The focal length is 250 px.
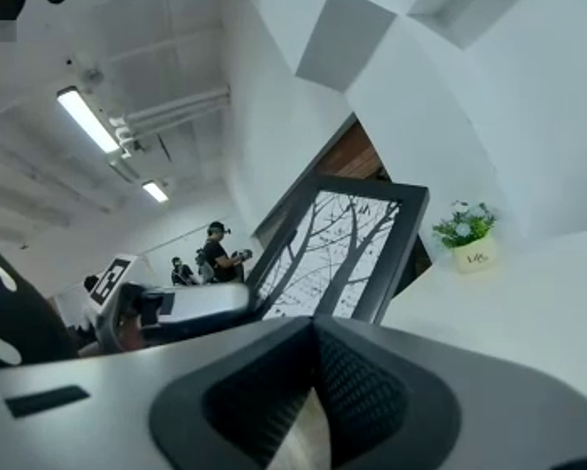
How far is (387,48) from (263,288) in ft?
2.484

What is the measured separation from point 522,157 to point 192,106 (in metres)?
2.859

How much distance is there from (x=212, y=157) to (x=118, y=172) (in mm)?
1732

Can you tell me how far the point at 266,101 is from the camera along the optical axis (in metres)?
1.726

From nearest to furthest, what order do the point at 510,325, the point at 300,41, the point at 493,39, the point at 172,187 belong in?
the point at 510,325 → the point at 493,39 → the point at 300,41 → the point at 172,187

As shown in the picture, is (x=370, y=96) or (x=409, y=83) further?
(x=370, y=96)

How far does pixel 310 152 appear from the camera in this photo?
1478mm

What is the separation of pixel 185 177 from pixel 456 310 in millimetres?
4929

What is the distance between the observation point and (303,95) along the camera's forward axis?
1247 millimetres

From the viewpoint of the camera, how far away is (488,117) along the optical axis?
20.48 inches

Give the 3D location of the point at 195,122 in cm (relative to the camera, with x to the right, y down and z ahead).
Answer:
(-135.8, -148.7, 316.0)

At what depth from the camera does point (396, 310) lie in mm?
621

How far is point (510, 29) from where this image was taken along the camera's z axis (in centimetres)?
38.1

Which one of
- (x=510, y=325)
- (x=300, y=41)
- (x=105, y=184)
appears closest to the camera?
(x=510, y=325)

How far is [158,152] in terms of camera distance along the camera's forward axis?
10.387 feet

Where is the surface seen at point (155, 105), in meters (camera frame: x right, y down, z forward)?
(-1.639, -1.437, 2.553)

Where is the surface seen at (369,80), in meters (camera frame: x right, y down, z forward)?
(0.246, -0.511, 0.721)

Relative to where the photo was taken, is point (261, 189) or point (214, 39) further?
point (261, 189)

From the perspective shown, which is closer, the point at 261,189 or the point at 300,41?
the point at 300,41

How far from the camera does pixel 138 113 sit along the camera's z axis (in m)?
2.176

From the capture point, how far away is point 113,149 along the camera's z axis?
2.494m

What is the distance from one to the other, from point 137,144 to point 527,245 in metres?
3.403

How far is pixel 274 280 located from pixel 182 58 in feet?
9.044
